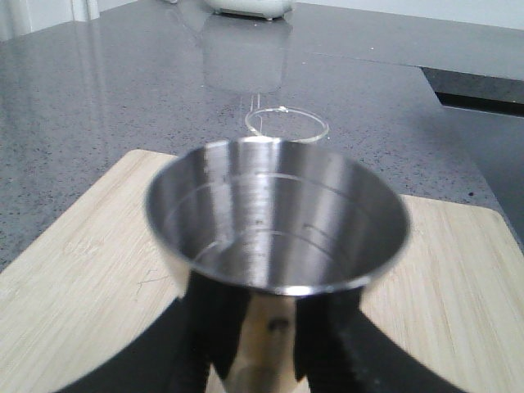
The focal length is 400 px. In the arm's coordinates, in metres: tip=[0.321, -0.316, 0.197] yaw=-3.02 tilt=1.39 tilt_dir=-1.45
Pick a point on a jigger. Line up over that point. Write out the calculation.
Jigger: at (278, 213)
Spot straight below the gripper: (261, 294)
Error right in the picture ~ 0.003 m
Error up in the picture ~ -0.002 m
Picture right, in the arm's axes = (cos(yaw), sin(yaw)) = (cos(-3.02), sin(-3.02)) = (-0.993, -0.121)
Picture up, in the arm's axes = (-sin(yaw), cos(yaw)) = (0.121, -0.993)
Move = error right * picture right + error up * picture up = 0.003 * (-0.993, -0.121) + (-0.002) * (0.121, -0.993) = (-0.003, 0.002) m
Goal = tip + move = (0.321, -0.316) + (-0.003, 0.002) = (0.318, -0.314) m
Distance to move = sqrt((-0.003)**2 + 0.002**2) = 0.004 m
Already lined up (within 0.02 m)? 0.004 < 0.02, so yes
